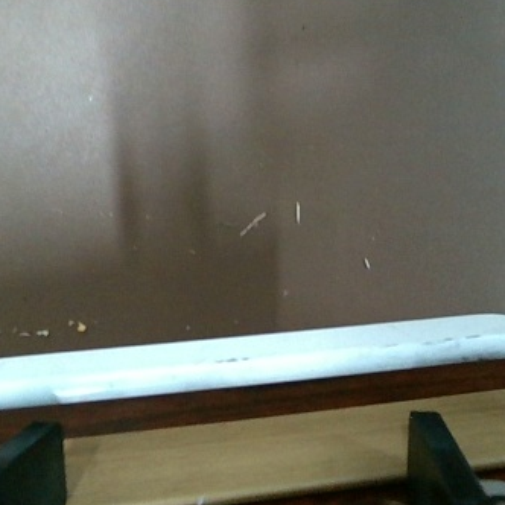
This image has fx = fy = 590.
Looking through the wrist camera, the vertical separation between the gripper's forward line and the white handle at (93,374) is 1.8 cm up.
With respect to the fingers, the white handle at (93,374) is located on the left.
